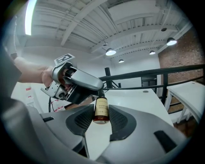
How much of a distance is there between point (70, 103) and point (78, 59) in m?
2.273

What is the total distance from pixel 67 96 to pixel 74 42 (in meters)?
3.040

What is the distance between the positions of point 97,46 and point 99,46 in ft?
0.555

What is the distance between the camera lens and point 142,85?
177.86 inches

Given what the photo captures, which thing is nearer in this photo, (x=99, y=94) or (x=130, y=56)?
(x=99, y=94)

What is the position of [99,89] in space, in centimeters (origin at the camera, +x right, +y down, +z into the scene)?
(-0.5, 2.1, 11.1)

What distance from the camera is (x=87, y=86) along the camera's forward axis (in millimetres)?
108

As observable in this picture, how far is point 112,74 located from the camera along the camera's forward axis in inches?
215.23

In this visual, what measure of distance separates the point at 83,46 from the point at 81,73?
3448 mm

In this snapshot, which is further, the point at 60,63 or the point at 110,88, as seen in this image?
the point at 110,88

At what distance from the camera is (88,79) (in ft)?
0.361

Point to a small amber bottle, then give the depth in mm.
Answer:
(101, 110), 88 mm

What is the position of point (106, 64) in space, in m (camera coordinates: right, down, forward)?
(0.436, -1.548, 4.602)

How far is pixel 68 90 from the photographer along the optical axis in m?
0.127

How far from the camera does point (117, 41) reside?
2.516 meters

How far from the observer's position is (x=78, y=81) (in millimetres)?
105

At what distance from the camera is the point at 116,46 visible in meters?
3.205

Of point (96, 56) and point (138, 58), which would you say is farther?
point (138, 58)
